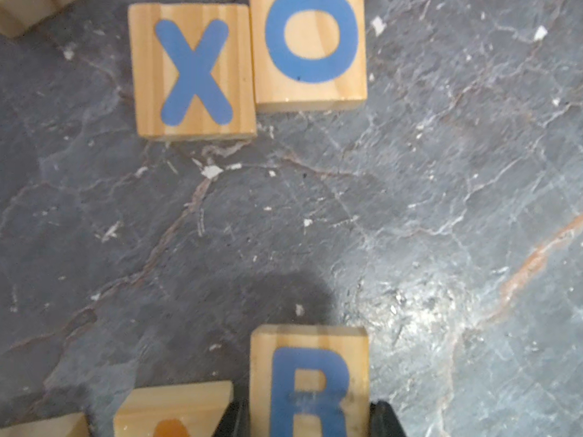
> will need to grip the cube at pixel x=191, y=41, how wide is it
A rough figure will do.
1 inch
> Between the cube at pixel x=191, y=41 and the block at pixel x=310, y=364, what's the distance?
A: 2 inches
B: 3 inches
B
